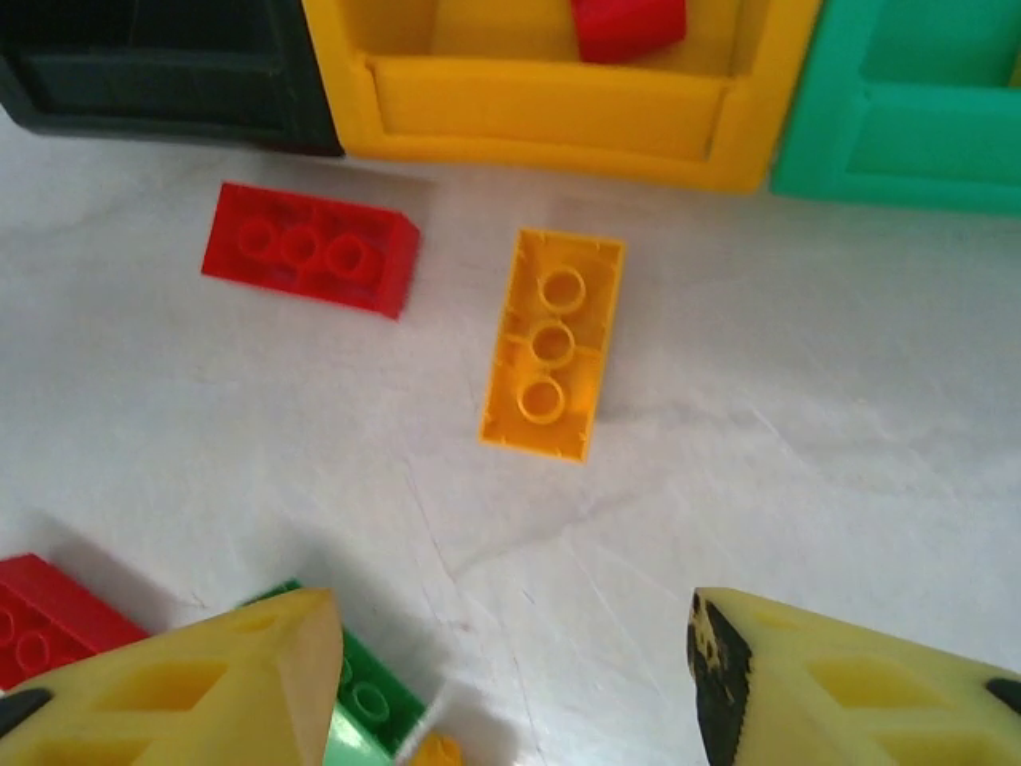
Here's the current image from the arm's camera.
For horizontal centring in the image, the red block located at (345, 254) has to move to the right.
Vertical direction in the photo, the red block located at (345, 254) to the green block located at (377, 710): down.
